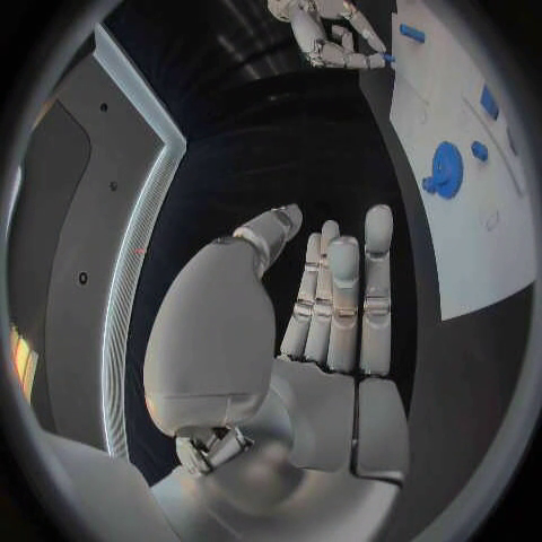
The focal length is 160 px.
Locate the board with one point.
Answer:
[474, 250]

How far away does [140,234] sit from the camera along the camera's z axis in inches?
39.39
